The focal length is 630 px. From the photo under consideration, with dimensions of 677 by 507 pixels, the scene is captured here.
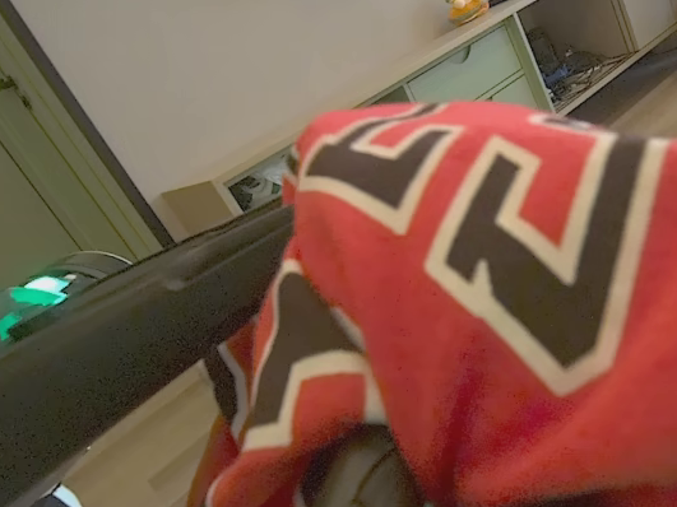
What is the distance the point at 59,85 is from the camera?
5.106ft

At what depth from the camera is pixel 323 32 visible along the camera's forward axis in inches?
72.54

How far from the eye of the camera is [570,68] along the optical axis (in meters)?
1.978

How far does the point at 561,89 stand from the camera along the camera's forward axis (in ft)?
6.227

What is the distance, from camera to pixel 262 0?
1.764 metres

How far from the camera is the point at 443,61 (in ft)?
5.430

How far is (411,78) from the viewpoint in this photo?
5.208 feet

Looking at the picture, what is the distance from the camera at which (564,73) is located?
1.942 metres
